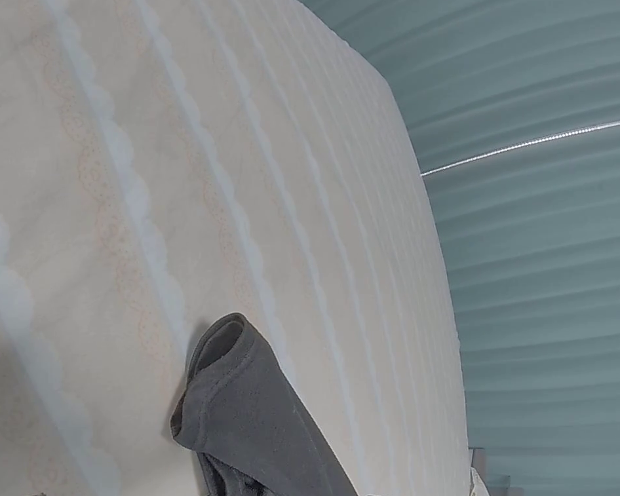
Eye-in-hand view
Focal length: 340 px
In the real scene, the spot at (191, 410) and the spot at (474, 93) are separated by 156.4 cm, point to point.
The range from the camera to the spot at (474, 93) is 134.1 cm.
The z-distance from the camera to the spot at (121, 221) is 15.2 cm.
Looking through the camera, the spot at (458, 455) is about 94.1 cm away.
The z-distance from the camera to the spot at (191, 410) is 13.7 cm.
